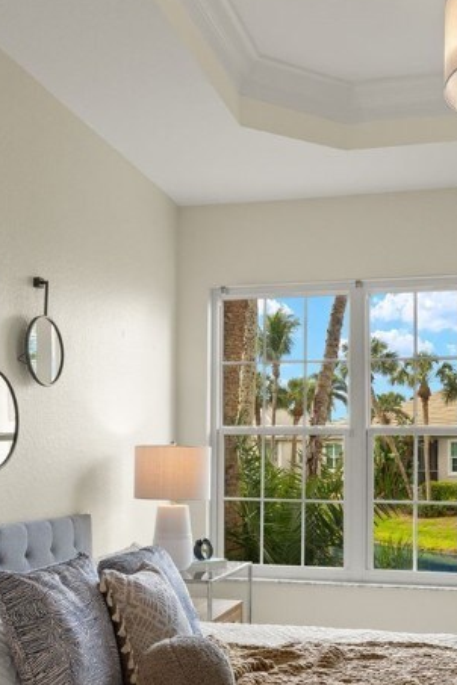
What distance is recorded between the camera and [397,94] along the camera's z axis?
165 inches

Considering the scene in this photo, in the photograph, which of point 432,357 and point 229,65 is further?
point 432,357

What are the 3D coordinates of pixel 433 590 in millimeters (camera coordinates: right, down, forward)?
(1088, 1317, 4762)

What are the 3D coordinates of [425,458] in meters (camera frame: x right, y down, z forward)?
(1.09, 0.64, 4.96)

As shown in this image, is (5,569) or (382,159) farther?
(382,159)

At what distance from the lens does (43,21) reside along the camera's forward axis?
3096mm

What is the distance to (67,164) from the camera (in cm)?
385

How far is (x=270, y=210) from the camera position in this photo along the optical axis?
522cm

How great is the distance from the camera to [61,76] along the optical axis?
354cm

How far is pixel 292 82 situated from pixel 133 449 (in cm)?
191

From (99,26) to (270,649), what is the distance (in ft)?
7.17

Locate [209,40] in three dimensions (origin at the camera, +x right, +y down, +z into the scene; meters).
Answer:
(-0.07, -1.20, 3.60)

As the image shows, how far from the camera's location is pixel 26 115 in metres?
3.50

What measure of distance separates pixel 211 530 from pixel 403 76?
269 cm

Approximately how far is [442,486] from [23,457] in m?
2.49

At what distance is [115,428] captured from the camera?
4.30m

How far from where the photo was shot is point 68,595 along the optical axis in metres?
2.45

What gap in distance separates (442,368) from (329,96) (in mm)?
1659

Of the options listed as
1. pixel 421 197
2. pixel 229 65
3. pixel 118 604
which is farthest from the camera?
pixel 421 197

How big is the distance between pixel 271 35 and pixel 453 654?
8.14 feet

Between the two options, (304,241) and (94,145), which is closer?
(94,145)

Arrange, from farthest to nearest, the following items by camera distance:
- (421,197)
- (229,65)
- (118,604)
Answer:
(421,197)
(229,65)
(118,604)

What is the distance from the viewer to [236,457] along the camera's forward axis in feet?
17.3
